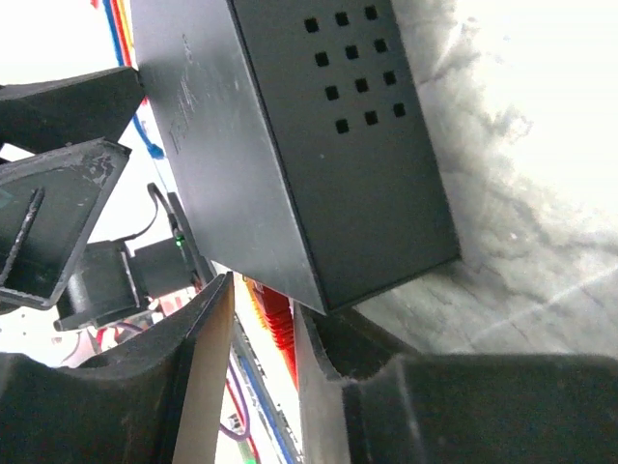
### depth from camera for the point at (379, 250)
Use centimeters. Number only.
6.6

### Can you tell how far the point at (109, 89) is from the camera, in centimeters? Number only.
20.0

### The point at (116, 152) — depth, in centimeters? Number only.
15.5

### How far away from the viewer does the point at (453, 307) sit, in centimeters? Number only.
7.6

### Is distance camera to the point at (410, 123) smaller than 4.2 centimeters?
no

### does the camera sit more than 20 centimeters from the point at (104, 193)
no

